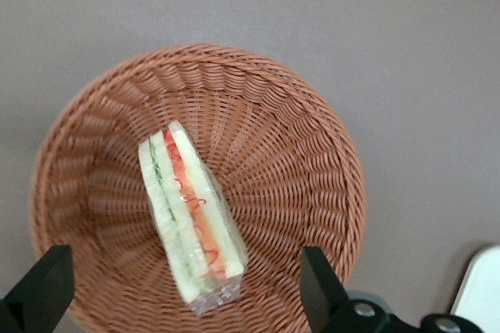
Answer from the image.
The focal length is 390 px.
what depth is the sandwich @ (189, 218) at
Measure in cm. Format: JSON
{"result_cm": 29.1}
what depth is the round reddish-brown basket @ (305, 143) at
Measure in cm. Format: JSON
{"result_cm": 36.9}
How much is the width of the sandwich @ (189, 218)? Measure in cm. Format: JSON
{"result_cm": 5.5}
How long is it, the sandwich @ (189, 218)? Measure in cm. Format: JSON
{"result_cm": 15.2}
